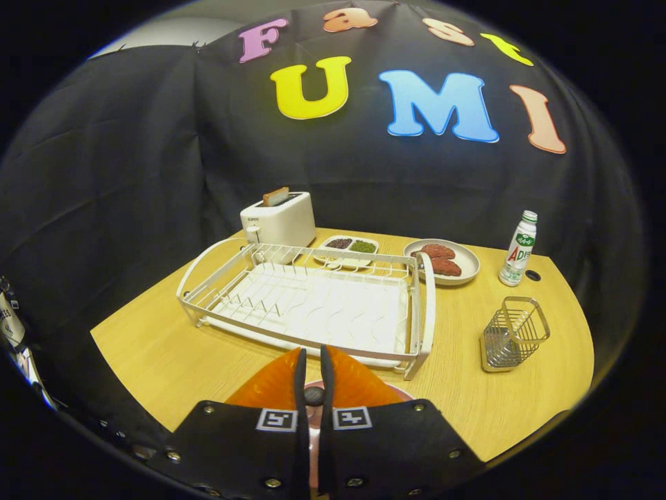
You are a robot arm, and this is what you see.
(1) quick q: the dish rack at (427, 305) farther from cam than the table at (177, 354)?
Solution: no
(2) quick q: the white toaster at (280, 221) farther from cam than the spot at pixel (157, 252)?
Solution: no
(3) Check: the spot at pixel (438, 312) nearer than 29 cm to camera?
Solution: no
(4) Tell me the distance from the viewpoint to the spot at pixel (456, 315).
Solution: 37.3 cm
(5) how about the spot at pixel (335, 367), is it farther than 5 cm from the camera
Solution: yes
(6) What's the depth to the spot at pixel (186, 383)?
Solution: 23.4 cm
